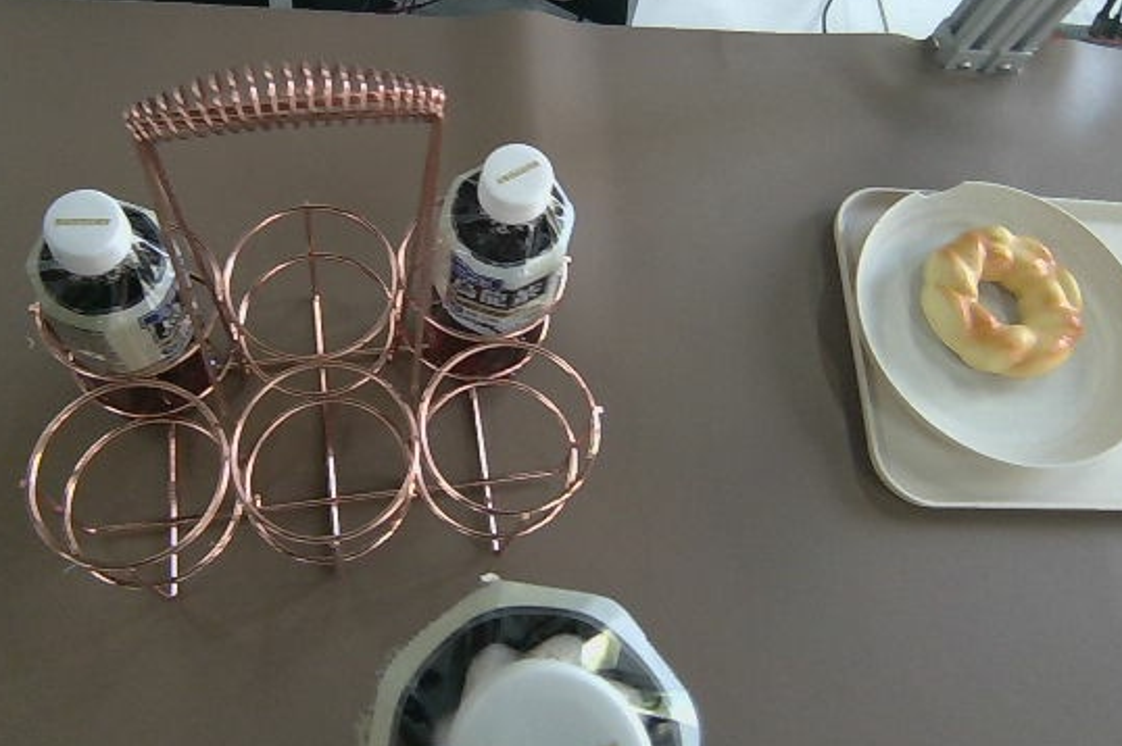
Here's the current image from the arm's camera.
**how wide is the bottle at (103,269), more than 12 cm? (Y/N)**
N.

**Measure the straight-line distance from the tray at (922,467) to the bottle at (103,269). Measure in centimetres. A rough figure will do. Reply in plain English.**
The real-world distance between the tray at (922,467) and the bottle at (103,269) is approximately 48 cm.

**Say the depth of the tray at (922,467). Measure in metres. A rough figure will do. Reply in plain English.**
From the viewpoint of this photo, the tray at (922,467) is 0.59 m away.

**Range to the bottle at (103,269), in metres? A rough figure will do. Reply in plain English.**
Looking through the camera, the bottle at (103,269) is about 0.38 m away.

